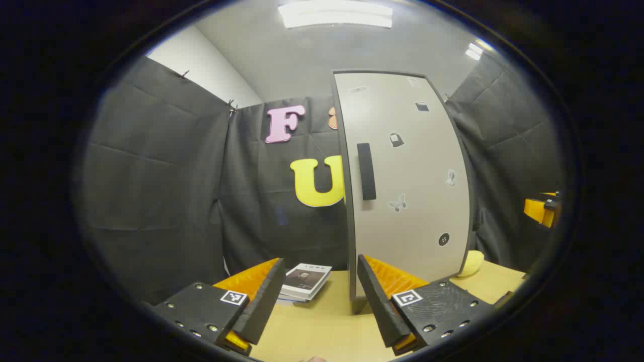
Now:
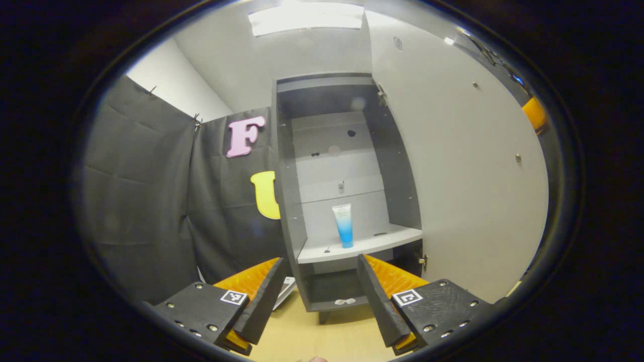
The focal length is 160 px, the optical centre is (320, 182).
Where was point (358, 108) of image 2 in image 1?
hidden
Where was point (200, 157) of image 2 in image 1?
[236, 141]
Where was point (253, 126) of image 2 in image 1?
[293, 115]
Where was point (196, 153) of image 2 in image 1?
[232, 137]
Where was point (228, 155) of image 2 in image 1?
[267, 140]
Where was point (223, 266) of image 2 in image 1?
[251, 253]
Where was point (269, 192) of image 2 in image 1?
[309, 179]
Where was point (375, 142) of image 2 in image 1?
hidden
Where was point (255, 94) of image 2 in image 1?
[290, 85]
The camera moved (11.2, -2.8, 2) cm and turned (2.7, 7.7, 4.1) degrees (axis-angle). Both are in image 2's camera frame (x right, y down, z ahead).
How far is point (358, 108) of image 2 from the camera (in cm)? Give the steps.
In image 1: hidden, so can't triangulate
Depth ≈ 69.8 cm
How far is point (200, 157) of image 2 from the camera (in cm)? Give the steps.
In image 1: (236, 141)
Lens distortion: too large to triangulate
Depth ≈ 91.6 cm
